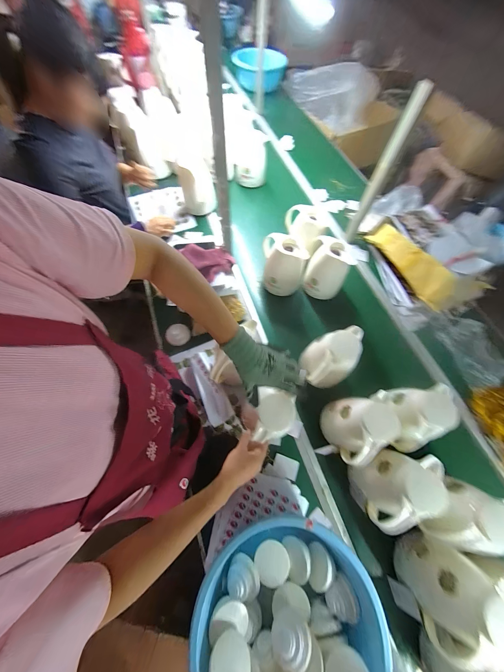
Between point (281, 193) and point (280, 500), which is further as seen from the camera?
point (281, 193)

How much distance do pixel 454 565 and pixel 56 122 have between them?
65.73 inches

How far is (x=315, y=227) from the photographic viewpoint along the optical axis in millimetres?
827

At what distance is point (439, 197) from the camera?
1.712m

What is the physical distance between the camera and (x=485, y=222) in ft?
4.387

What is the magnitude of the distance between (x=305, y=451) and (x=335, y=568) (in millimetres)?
248

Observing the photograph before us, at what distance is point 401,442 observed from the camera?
57.4 centimetres

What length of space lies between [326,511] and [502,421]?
611mm

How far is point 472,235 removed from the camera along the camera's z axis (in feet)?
4.368

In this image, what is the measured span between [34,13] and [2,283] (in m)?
1.063

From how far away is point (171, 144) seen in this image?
115.8 cm

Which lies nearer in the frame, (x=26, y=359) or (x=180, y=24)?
(x=26, y=359)

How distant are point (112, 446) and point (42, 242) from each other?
217 millimetres

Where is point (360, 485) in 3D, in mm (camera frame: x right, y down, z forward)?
(279, 384, 575)

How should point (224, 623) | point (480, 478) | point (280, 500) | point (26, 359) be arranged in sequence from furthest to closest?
1. point (480, 478)
2. point (280, 500)
3. point (224, 623)
4. point (26, 359)

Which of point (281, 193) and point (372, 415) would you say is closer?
point (372, 415)

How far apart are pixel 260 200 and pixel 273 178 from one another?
0.123 meters

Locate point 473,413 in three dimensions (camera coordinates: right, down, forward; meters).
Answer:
(0.718, 0.252, 0.727)

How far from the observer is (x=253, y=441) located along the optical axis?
50.6 cm

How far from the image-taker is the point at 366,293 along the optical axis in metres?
0.939

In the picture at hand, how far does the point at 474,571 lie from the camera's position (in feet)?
1.489

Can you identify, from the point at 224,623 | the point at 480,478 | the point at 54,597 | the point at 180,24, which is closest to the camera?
the point at 54,597

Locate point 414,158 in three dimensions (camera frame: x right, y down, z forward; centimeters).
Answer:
(138.2, -151.6, 190.8)
